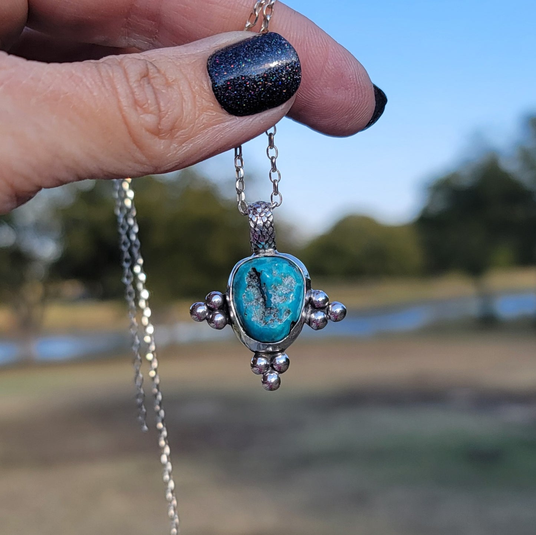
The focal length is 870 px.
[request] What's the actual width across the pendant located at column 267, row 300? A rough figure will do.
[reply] 3 cm
